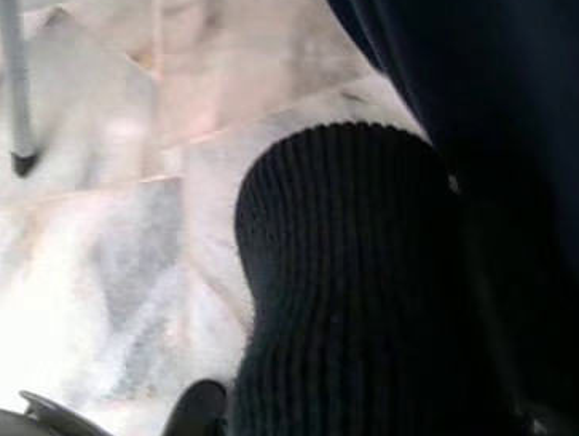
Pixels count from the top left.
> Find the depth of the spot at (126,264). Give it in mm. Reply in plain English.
The spot at (126,264) is at a depth of 830 mm.
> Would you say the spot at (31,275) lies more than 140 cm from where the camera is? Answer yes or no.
no
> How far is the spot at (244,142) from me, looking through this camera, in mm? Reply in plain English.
The spot at (244,142) is at a depth of 833 mm.
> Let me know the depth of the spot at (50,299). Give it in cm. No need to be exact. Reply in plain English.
The estimated depth of the spot at (50,299) from the camera is 85 cm.
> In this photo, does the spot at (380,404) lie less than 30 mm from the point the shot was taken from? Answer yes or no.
no
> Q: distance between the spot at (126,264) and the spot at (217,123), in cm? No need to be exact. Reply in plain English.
The straight-line distance between the spot at (126,264) and the spot at (217,123) is 21 cm.
